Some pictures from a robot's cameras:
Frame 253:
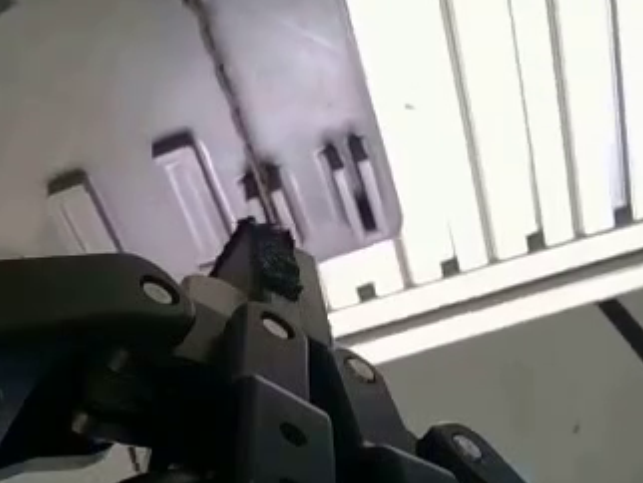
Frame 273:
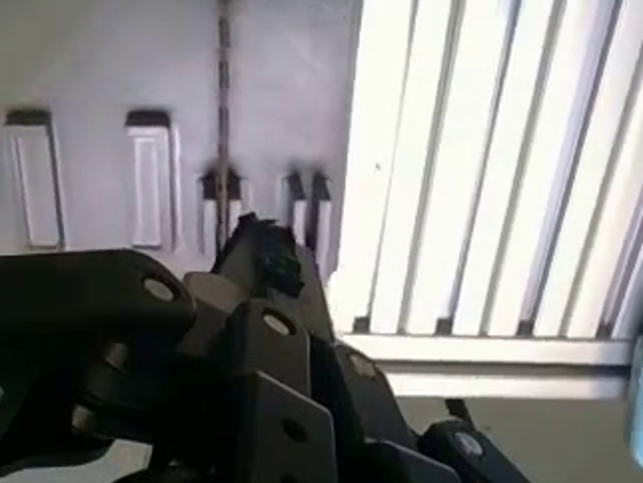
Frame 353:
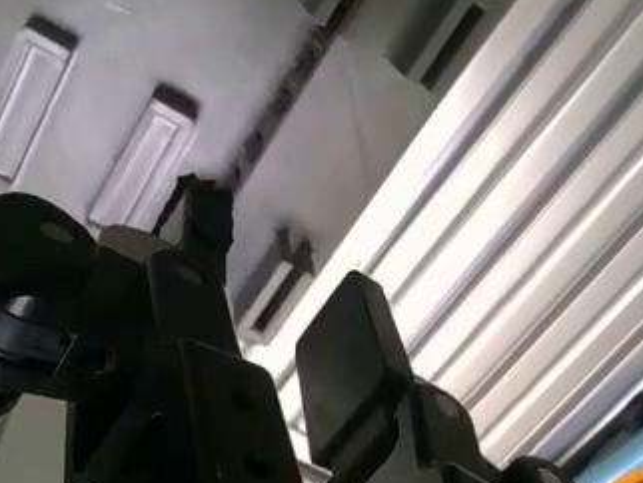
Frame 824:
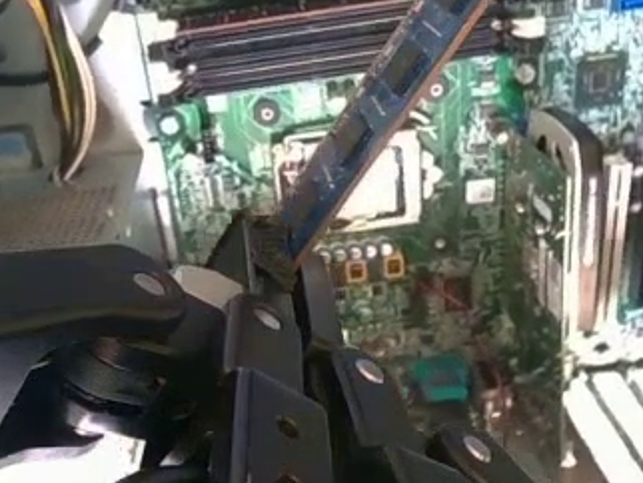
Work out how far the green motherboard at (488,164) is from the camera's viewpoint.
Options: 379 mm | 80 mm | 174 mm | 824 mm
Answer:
379 mm
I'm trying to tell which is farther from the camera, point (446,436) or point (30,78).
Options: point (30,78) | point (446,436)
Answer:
point (30,78)
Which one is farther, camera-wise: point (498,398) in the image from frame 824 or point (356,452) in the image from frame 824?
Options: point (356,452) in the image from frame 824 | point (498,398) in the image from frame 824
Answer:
point (498,398) in the image from frame 824
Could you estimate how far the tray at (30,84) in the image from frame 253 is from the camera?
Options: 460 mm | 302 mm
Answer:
302 mm
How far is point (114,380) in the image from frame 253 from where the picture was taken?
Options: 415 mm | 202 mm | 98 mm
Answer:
98 mm
